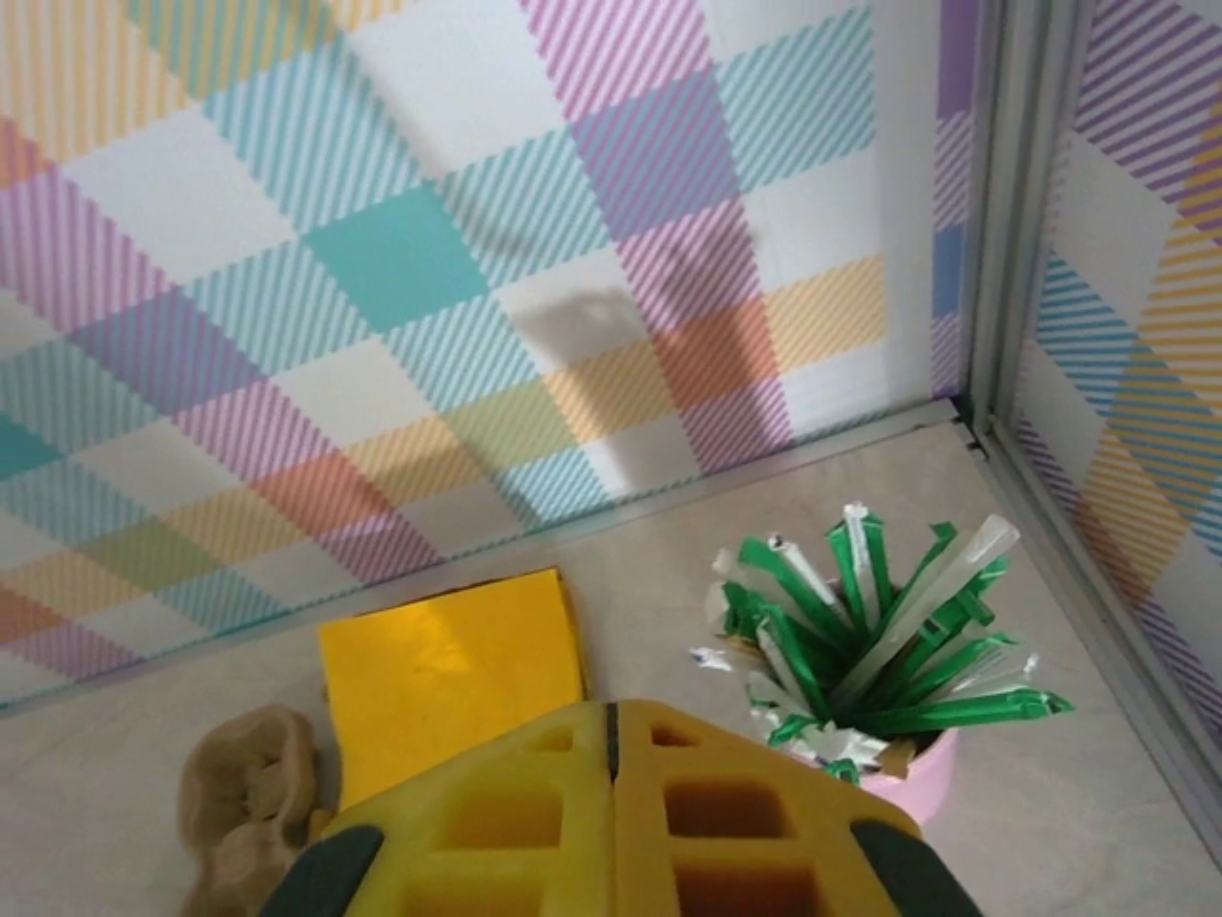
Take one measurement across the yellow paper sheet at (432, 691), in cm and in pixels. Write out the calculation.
Real size ≈ 20.4 cm
Edges: (333, 716), (580, 655)
Apparent size = √((580 − 333)² + (716 − 655)²) = 254 px
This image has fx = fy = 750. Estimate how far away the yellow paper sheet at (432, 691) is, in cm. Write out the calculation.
Depth = focal length × real size ÷ apparent size = 750 × 20.4 ÷ 254 = 60.2 cm
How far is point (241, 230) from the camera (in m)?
0.443
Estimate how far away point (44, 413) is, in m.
0.523
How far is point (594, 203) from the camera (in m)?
0.470
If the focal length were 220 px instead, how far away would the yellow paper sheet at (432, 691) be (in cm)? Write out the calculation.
Depth = focal length × real size ÷ apparent size = 220 × 20.4 ÷ 254 = 17.7 cm
